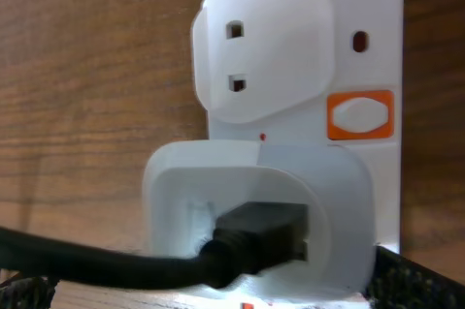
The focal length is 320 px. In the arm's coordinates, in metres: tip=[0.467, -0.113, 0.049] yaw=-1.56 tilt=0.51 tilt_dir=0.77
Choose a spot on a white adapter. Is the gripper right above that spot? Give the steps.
White adapter: at (296, 56)
Where the gripper would land: (236, 235)
Offset right in the picture: about 0.028 m
Offset up in the picture: about 0.072 m
Picture right, in the arm's axes = (cos(yaw), sin(yaw)) = (cos(-1.56), sin(-1.56)) = (0.011, -1.000)
Picture up, in the arm's axes = (-sin(yaw), cos(yaw)) = (1.000, 0.011)
Move = offset right * picture right + offset up * picture up = 0.028 * (0.011, -1.000) + 0.072 * (1.000, 0.011) = (0.072, -0.027) m
New position = tip + move = (0.467, -0.113) + (0.072, -0.027) = (0.539, -0.140) m
Length of the move = sqrt(0.072^2 + (-0.027)^2) = 0.077 m
Lined up (within 0.02 m)? 0.077 >= 0.02, so no
